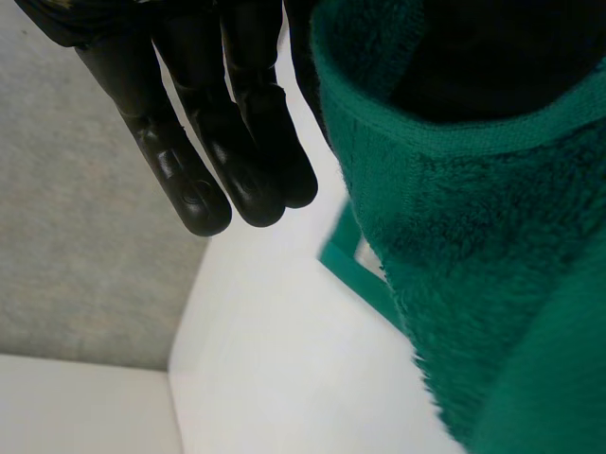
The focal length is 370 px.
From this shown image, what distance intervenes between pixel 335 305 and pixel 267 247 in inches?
5.91

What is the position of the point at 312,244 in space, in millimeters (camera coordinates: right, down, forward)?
(8, 13, 339)

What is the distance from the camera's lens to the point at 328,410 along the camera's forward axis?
268 millimetres

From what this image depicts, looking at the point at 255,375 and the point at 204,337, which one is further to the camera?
the point at 204,337

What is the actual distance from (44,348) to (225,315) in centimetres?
31.8

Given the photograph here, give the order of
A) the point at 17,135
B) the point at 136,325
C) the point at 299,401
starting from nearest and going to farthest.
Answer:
1. the point at 299,401
2. the point at 17,135
3. the point at 136,325

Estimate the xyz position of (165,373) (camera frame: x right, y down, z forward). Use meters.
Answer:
(-0.232, 0.240, 0.618)

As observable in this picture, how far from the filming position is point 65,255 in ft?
1.783

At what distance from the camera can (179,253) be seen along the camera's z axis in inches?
24.20

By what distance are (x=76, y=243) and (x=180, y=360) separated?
23.6 centimetres

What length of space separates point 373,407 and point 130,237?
47.4 centimetres

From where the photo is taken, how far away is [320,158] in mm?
376

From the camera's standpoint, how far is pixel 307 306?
32.0 cm

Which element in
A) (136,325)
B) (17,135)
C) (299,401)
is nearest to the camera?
(299,401)

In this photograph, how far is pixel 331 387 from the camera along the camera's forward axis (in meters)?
0.271

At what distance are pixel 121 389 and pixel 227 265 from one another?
253 millimetres

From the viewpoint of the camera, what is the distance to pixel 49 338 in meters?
0.558

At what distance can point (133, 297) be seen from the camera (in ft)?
1.962

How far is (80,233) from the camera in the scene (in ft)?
1.788

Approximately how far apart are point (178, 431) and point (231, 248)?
25.9 centimetres

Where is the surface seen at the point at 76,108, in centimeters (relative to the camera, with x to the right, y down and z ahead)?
(-31.5, -16.9, 51.0)

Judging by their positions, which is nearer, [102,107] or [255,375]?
[255,375]

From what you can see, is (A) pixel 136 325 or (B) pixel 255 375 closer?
(B) pixel 255 375
